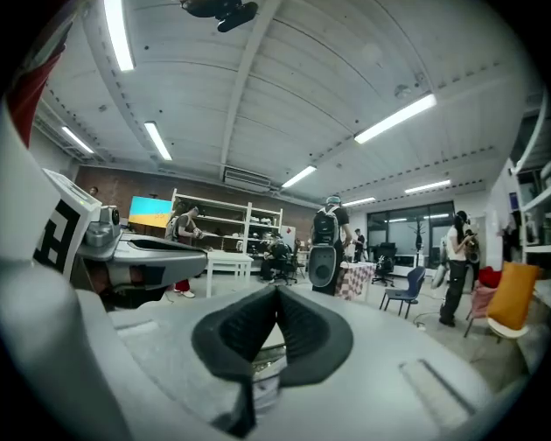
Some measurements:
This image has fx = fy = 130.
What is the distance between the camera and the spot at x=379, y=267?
10.2 feet
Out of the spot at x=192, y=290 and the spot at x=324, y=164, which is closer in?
The spot at x=192, y=290
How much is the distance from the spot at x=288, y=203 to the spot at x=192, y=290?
13.0 feet
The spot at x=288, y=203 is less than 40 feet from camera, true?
Yes
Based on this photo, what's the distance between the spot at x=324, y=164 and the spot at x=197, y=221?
11.9 feet
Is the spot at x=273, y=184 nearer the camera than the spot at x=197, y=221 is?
No
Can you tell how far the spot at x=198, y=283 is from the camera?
7.5 feet
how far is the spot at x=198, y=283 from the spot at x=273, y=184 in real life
11.6 feet
